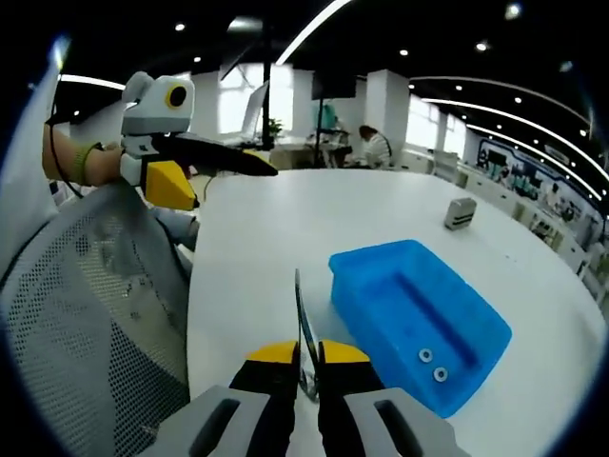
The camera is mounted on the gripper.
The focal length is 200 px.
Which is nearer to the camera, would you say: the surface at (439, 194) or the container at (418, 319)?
container at (418, 319)
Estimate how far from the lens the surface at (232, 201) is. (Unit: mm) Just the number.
438
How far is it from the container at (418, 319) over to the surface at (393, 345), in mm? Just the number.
91
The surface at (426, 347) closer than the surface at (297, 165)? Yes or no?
Yes.
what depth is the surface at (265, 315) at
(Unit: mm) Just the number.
187
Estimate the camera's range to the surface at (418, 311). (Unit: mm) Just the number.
187
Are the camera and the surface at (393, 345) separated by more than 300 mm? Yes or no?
No.
